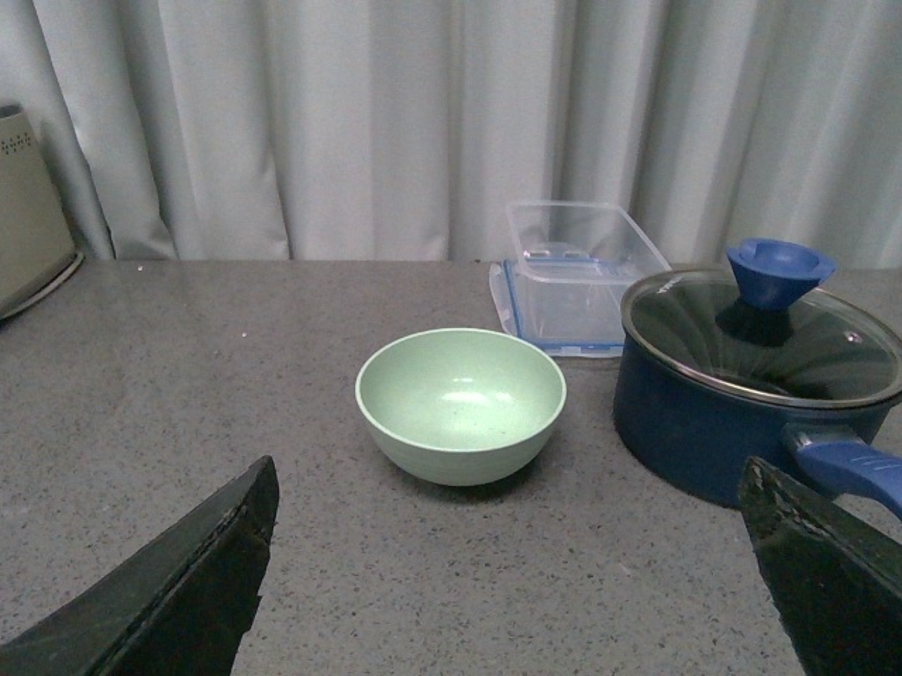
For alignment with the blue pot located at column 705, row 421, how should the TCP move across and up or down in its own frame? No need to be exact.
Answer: Right by 14 cm, down by 14 cm.
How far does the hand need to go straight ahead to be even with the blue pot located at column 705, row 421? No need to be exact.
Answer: Approximately 19 cm.
